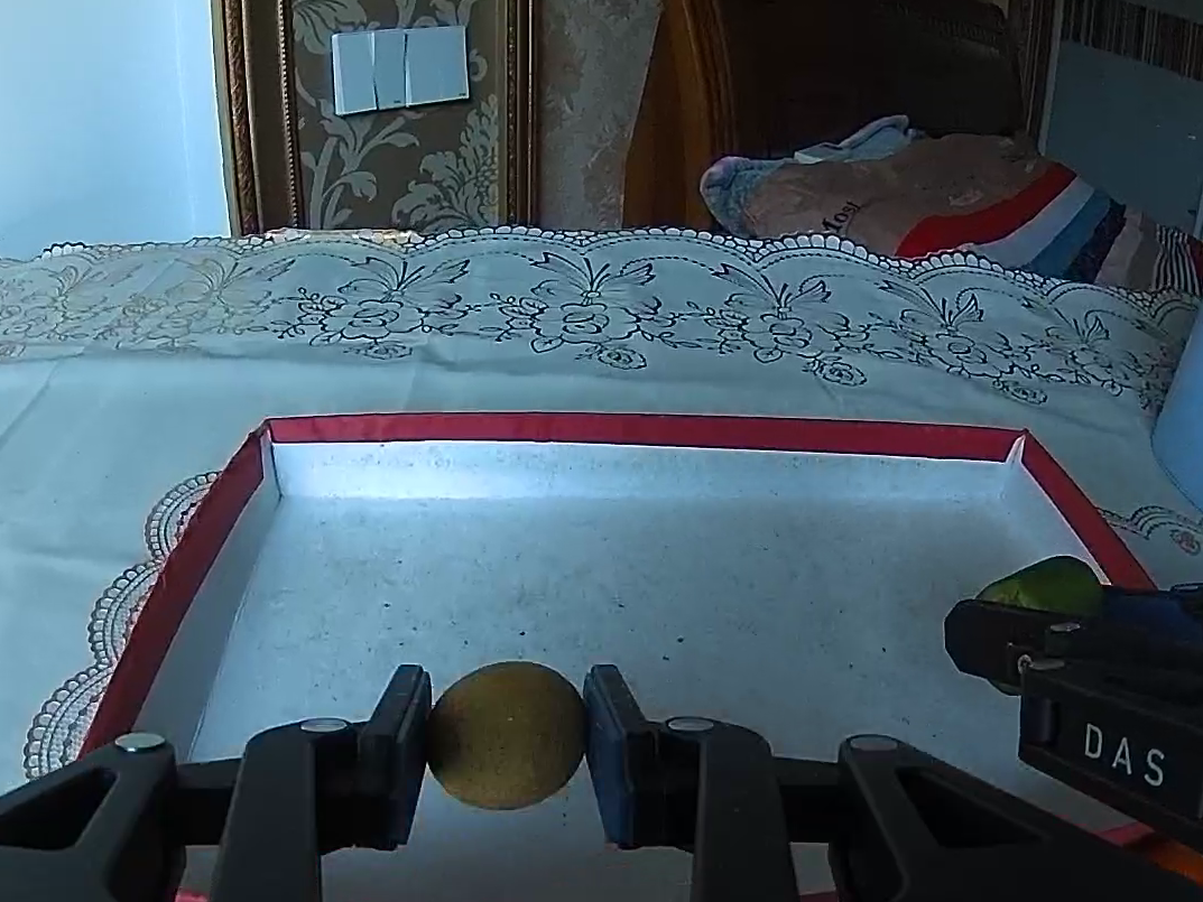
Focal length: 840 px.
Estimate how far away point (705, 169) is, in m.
1.09
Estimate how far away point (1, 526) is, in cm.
29.7
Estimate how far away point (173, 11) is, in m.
0.66
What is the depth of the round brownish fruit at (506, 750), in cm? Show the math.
Actual size ≈ 2.5 cm
Opposite edges: (506, 662), (506, 809)
Apparent size = 809 - 662 = 147 px
Depth = focal length * actual size / apparent size = 840 * 2.5 / 147 = 14.3 cm
